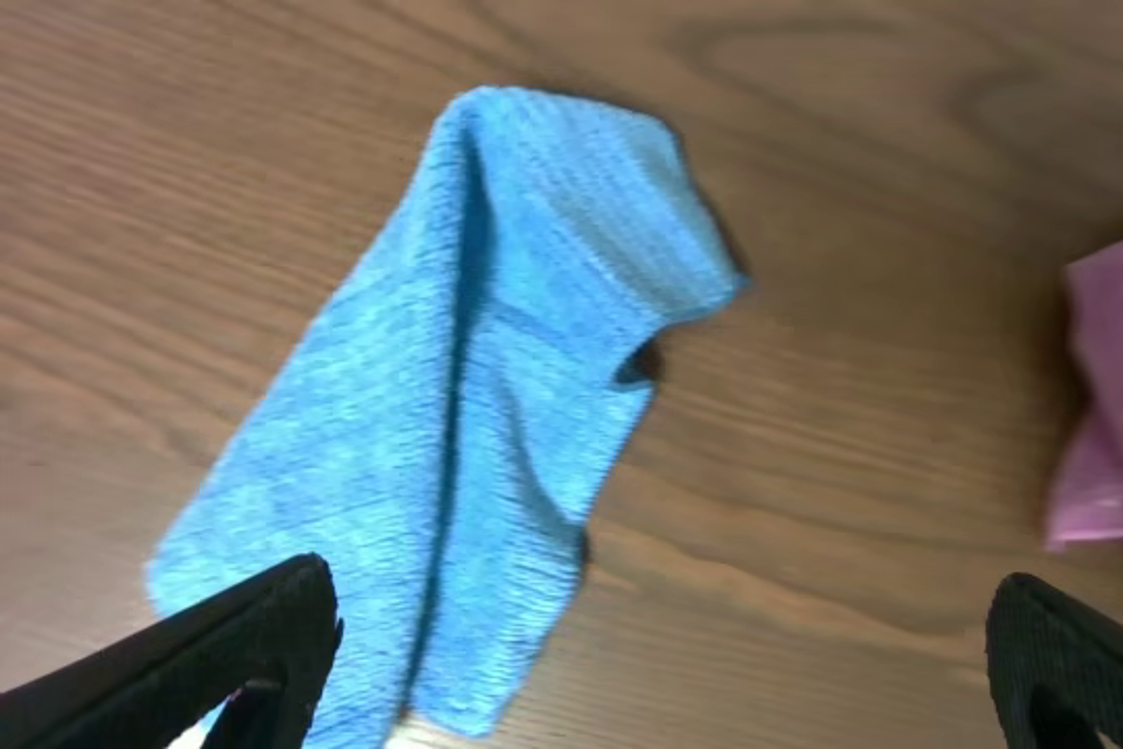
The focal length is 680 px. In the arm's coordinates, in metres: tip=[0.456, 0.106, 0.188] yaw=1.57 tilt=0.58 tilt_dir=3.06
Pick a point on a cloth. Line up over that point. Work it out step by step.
Cloth: pixel (423, 450)
Where the gripper would land: (634, 523)
Offset right in the image ≈ -0.083 m
Offset up in the image ≈ 0.029 m
Image right, in the arm's axes = (cos(yaw), sin(yaw)) = (cos(1.57), sin(1.57)) = (0.001, 1.000)
Image up, in the arm's axes = (-sin(yaw), cos(yaw)) = (-1.000, 0.001)
Move = offset right × image right + offset up × image up = -0.083 × (0.001, 1.000) + 0.029 × (-1.000, 0.001) = (-0.029, -0.083) m
Target = tip + move = (0.456, 0.106) + (-0.029, -0.083) = (0.427, 0.023) m
Distance to move = √((-0.029)² + (-0.083)²) = 0.088 m
Lined up to begin with (within 0.02 m)? 0.088 ≥ 0.02, so no
